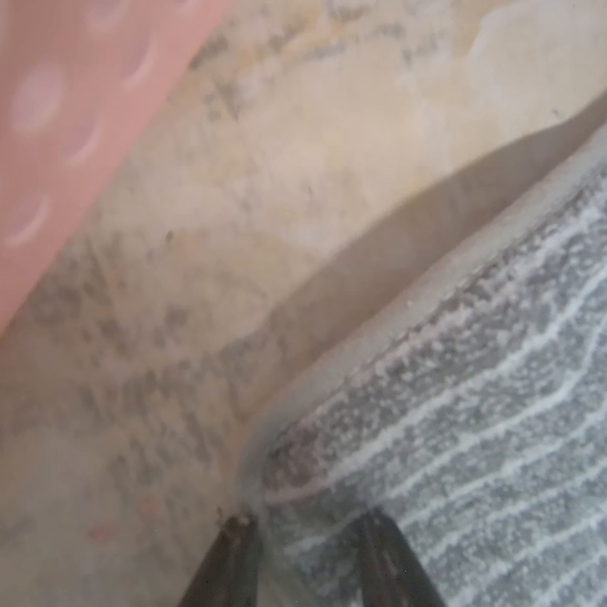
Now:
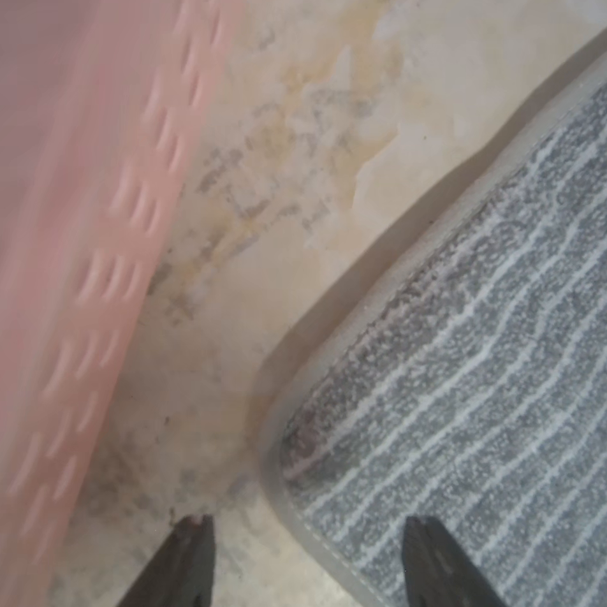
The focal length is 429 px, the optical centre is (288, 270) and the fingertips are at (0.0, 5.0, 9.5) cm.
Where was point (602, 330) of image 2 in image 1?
out of view
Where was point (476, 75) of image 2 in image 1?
out of view
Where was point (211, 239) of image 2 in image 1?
[286, 29]
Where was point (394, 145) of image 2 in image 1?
[536, 0]
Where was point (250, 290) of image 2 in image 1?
[317, 111]
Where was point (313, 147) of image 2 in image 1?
out of view
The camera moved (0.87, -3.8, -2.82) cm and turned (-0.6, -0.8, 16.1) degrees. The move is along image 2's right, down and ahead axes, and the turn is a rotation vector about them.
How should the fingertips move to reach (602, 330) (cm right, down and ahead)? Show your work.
In image 1: out of view, so can't triangulate
Estimated depth ≈ 13.1 cm
Right of the camera = (x - centre x) * depth / focal length = (602 - 288) * 13.1 / 429 = 9.6 cm
Down from the camera = (y - centre y) * depth / focal length = (330 - 270) * 13.1 / 429 = 1.8 cm
From the fingertips = (right, down, depth) - fingertips = (9.6, 1.8, 13.1) - (0.0, 5.0, 9.5) = (9.6, -3.2, 3.6) cm
Would closing now pinch that exact spot? no
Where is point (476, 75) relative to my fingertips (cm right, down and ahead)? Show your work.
In image 1: out of view, so can't triangulate
Estimated depth ≈ 12.7 cm
Right of the camera ≈ 5.6 cm
Down from the camera ≈ -5.4 cm
From the fingertips = (right, down, depth) - fingertips = (5.6, -5.4, 12.7) - (0.0, 5.0, 9.5) = (5.6, -10.4, 3.2) cm
Would closing now pinch that exact spot? no
